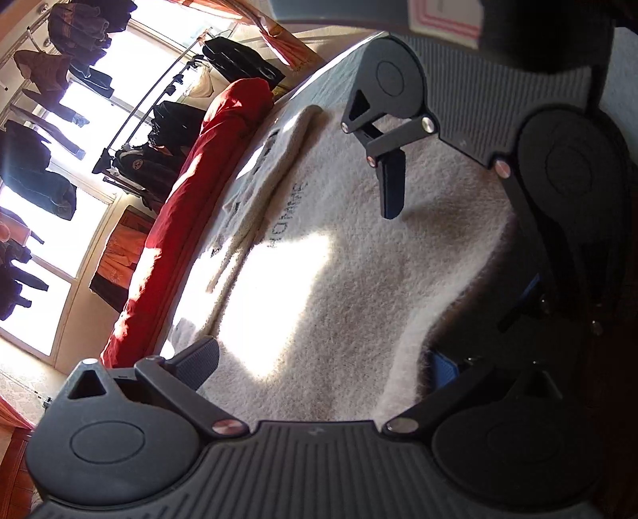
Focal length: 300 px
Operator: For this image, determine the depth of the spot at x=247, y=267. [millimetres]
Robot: about 389 mm
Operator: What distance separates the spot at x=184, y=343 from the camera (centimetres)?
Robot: about 43.4 cm
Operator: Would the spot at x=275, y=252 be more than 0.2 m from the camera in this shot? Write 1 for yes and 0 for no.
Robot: 1
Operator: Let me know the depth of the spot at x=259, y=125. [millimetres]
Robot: about 1015 mm
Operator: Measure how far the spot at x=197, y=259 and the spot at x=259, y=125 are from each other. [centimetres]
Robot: about 58.4 cm
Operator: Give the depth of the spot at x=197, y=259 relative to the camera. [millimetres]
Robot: about 764 mm
